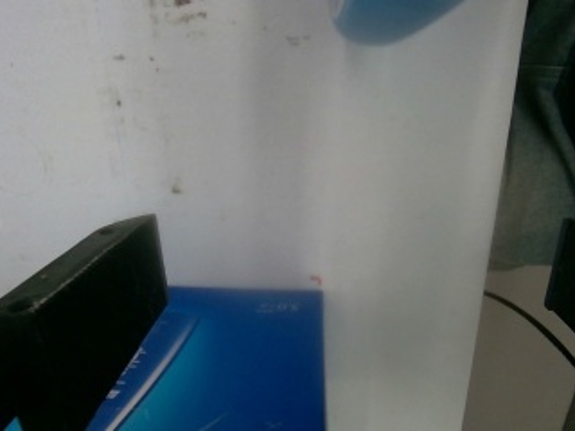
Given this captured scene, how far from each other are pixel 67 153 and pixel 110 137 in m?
0.038

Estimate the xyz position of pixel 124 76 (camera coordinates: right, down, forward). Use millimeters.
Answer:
(-117, -101, 290)

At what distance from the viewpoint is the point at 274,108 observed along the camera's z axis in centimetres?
28.9

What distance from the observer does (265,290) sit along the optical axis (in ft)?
1.092

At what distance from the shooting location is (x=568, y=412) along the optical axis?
1.127 m

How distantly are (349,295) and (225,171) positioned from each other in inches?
5.76

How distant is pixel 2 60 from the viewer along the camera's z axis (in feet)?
0.962

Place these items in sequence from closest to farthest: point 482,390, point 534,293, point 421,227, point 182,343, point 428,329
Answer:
point 182,343 → point 421,227 → point 428,329 → point 534,293 → point 482,390

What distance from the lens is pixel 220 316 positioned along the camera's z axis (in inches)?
11.61

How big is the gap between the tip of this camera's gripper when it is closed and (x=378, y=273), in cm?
22.3

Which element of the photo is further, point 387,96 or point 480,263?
point 480,263

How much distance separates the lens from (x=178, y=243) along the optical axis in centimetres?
32.8

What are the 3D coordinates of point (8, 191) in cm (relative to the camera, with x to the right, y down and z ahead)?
(-22.1, -1.9, 32.5)

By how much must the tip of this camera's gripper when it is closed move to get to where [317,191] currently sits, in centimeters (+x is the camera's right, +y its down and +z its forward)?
(0.6, -2.7, 19.3)

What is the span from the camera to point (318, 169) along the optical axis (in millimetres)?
301

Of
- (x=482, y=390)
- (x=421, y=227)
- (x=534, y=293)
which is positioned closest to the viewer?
(x=421, y=227)

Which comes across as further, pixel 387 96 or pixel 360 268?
pixel 360 268

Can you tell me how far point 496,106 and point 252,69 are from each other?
181 millimetres

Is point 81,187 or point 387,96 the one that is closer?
point 387,96

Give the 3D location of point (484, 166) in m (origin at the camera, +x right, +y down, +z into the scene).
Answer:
(0.152, -0.038, 0.290)

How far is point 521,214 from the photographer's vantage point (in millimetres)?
375

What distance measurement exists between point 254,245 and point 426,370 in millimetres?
198

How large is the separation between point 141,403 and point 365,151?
0.716ft

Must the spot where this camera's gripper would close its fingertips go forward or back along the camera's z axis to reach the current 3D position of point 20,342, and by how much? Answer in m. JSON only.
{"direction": "back", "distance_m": 0.051}

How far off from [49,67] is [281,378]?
0.270 metres

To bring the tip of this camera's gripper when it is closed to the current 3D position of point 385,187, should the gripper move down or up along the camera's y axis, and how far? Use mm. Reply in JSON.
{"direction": "up", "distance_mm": 29}

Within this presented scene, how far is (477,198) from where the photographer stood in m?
0.298
